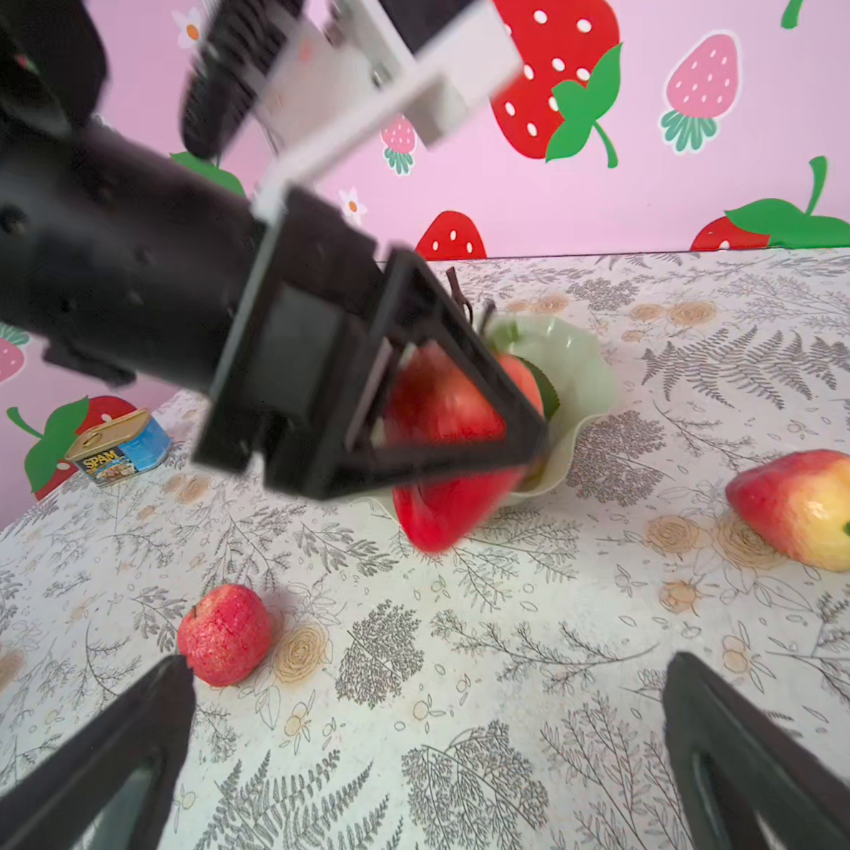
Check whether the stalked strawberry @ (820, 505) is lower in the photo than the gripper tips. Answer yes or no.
no
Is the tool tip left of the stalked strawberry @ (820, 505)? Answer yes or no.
yes
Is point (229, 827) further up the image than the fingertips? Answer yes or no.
no
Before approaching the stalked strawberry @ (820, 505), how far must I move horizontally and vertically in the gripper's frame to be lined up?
right 19.3 centimetres / down 5.7 centimetres
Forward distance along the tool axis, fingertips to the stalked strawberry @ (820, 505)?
12.5 centimetres
